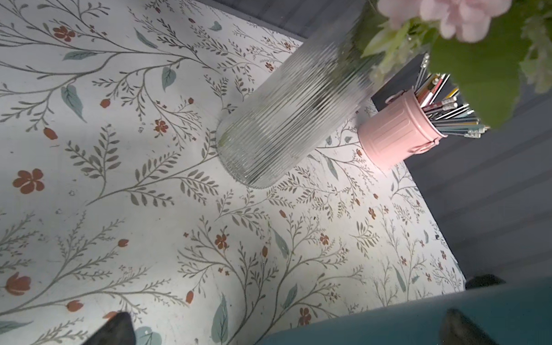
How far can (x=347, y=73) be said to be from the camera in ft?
0.794

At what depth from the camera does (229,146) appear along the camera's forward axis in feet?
0.995

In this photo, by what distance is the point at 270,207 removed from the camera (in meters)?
0.330

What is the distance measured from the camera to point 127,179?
0.804 feet

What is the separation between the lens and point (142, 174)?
0.255 meters

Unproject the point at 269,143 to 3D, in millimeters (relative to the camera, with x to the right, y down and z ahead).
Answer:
(-6, -26, 288)

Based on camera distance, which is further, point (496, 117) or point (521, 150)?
point (521, 150)

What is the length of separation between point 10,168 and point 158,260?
108mm

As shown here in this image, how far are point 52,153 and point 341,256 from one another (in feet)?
0.979

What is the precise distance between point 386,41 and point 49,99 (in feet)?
0.793

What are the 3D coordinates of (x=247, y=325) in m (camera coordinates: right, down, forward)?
(-0.022, 0.115, 0.259)

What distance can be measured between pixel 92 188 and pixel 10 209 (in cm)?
4.5

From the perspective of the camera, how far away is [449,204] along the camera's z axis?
24.73 inches

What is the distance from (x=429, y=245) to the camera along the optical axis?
1.734 feet

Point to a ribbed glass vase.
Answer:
(288, 119)

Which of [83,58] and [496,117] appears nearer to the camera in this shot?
[496,117]

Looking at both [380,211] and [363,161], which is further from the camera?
[363,161]

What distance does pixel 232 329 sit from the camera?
249 millimetres
